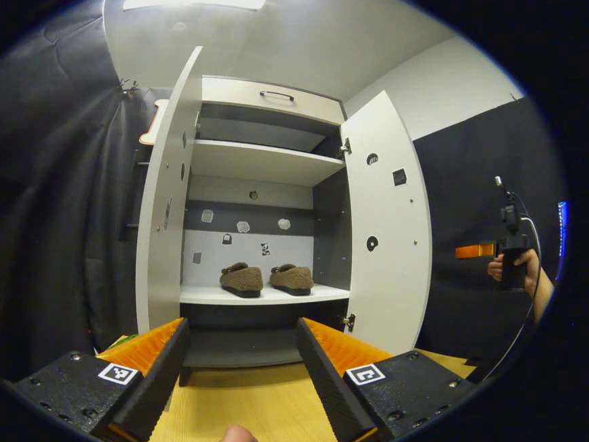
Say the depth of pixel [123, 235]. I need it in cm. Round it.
61 cm.
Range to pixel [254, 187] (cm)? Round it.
77 cm.
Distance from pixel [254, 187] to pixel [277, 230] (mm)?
196 mm.
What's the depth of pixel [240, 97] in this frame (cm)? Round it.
57 cm.
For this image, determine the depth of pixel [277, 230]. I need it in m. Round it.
0.78 m.
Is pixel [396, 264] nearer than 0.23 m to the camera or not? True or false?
False.
